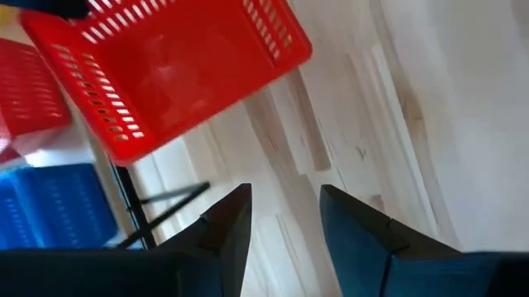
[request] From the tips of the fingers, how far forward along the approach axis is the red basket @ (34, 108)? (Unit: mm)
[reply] 168
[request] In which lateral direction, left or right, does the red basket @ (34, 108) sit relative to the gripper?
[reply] left
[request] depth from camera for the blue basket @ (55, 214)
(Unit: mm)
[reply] 261
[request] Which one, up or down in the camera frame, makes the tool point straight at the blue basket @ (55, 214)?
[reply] down
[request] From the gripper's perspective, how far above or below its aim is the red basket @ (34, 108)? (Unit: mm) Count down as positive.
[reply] -4
